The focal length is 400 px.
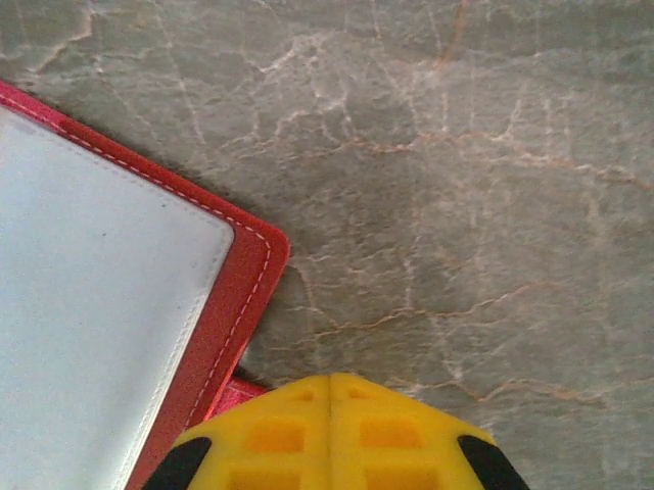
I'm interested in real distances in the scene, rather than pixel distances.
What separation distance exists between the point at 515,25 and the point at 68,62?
0.10 meters

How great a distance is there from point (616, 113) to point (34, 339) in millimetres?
145

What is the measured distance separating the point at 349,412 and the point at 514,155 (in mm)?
64

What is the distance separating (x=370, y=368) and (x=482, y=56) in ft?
0.25

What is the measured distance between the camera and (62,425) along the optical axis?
10.2 cm

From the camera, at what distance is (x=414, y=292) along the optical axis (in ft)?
0.31

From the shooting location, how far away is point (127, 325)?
0.320ft

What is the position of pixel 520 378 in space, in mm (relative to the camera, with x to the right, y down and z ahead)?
(47, 34, 99)

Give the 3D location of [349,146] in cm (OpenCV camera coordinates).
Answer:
(0.4, -2.1, 8.9)

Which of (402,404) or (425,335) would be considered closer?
(402,404)

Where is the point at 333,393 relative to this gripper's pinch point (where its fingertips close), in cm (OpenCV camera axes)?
(0.0, -0.5, -1.5)

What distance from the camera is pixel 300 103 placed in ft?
0.29

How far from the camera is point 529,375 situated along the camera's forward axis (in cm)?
9.9

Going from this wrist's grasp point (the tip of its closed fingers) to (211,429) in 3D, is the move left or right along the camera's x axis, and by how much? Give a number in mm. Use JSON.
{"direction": "left", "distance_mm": 20}

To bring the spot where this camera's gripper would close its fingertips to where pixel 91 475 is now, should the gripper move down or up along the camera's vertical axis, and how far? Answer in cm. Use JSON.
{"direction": "down", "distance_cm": 2.6}

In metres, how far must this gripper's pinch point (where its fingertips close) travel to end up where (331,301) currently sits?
0.02

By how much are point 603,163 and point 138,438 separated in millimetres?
130

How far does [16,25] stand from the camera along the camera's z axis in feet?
0.29

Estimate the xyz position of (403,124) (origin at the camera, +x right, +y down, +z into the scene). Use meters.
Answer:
(0.016, -0.026, 0.088)

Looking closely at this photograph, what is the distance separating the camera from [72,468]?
0.10 metres

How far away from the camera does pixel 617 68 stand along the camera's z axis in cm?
8.3

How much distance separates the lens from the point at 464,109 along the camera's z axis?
86 mm

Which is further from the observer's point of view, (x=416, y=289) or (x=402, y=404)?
(x=416, y=289)

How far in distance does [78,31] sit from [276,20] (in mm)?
44

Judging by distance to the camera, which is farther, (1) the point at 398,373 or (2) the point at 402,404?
(1) the point at 398,373
